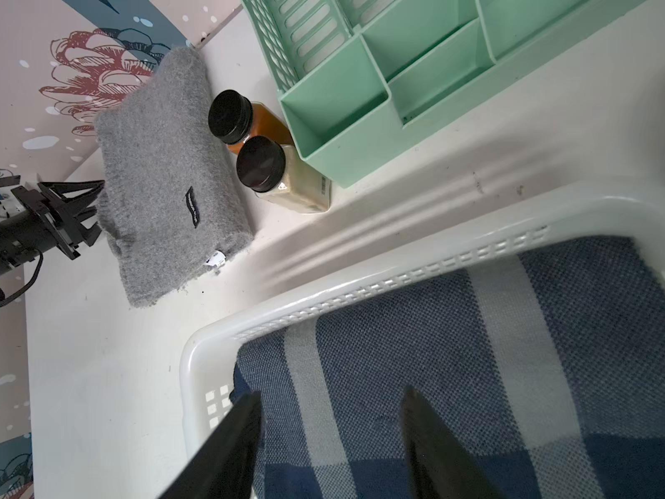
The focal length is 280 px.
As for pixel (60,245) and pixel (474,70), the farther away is pixel (60,245).
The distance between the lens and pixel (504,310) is 16.9 cm.
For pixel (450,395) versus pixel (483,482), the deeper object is pixel (450,395).
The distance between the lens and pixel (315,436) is 21.4 cm.
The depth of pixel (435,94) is 25.9 cm.
